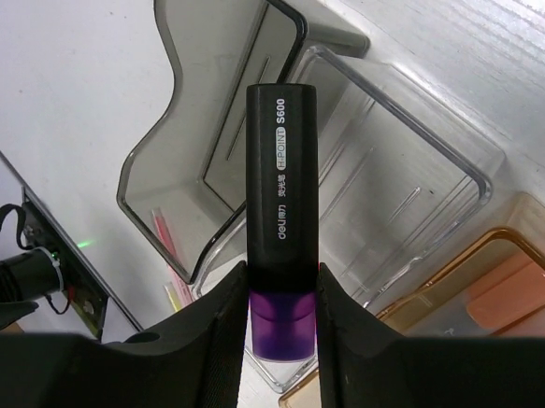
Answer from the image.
Suppose you drive the end effector forward by 7 cm. Would you still come up short of the smoky grey bin @ (188, 158)? Reply YES or NO. YES
sideways move needed to align with the orange-tan bin @ (524, 234)? 7.6 cm right
In 3D, how far are the fingertips from the purple-capped highlighter @ (279, 188)? 3.8 cm
Tell me which way, left or right, the TCP should go for the smoky grey bin @ (188, 158). left
How far away from the viewer does the orange-tan bin @ (524, 234) sit? 11.2 cm
